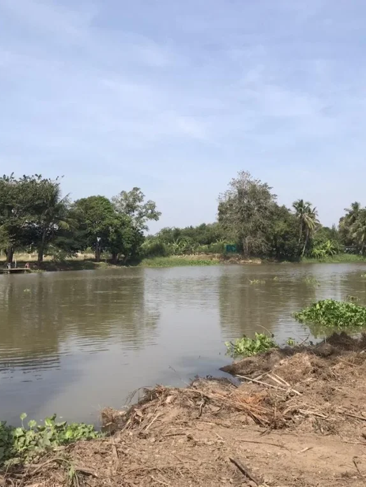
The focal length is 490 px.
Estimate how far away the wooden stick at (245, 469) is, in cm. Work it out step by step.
Endpoints: (230, 456), (259, 485)
Real size ≈ 33.3 cm
Size in pixels = sqrt((259 - 230)^2 + (485 - 456)^2) = 41 px
Depth = focal length * real size / size in pixels = 490 * 33.3 / 41 = 398.0 cm
